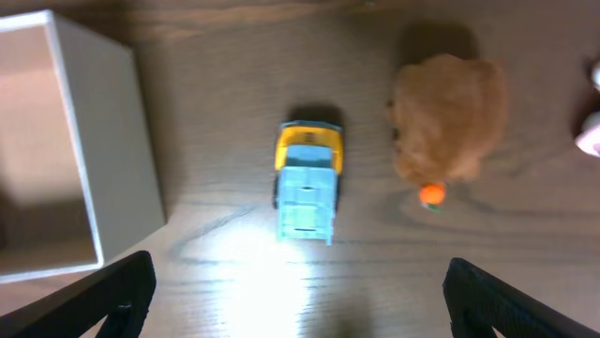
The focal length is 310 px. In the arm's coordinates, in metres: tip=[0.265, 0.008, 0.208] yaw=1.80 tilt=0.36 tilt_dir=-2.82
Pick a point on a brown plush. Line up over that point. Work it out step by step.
Brown plush: pixel (448, 104)
Spot straight below the gripper: (304, 198)
Gap right in the picture: about 0.105 m
Gap up in the picture: about 0.073 m
Picture right, in the arm's axes = (cos(yaw), sin(yaw)) = (cos(1.80), sin(1.80)) = (-0.227, 0.974)
Picture up, in the arm's axes = (-sin(yaw), cos(yaw)) = (-0.974, -0.227)
Move = gap right * picture right + gap up * picture up = 0.105 * (-0.227, 0.974) + 0.073 * (-0.974, -0.227) = (-0.095, 0.086) m
Target = tip + move = (0.265, 0.008) + (-0.095, 0.086) = (0.170, 0.094) m
Distance to move = sqrt((-0.095)^2 + 0.086^2) = 0.128 m
Already lined up (within 0.02 m)? 0.128 >= 0.02, so no
